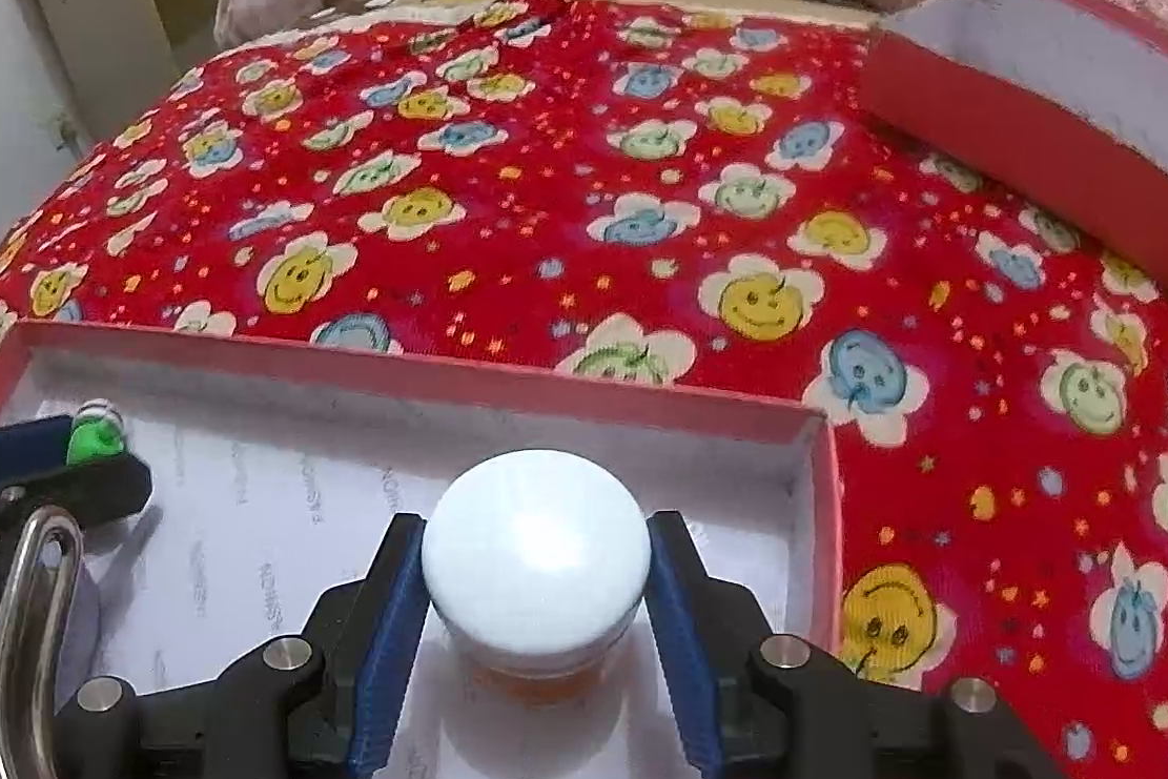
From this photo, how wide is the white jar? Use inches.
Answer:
Around 1.6 in
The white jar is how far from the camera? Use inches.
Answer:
Around 4.3 in
